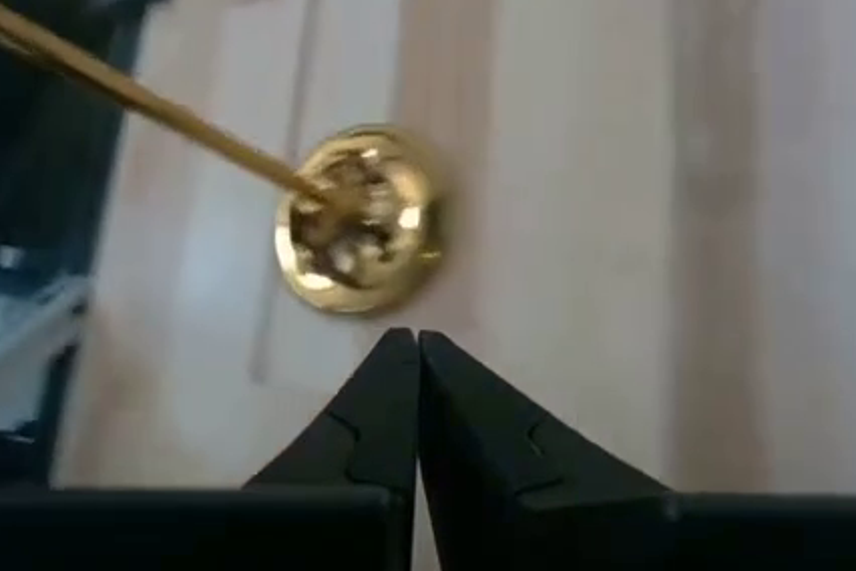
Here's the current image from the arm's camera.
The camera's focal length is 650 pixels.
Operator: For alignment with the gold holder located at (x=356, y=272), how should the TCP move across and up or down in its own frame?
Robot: 1.0cm to the left, 2.9cm down
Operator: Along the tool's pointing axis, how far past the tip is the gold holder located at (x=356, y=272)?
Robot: 10.4cm
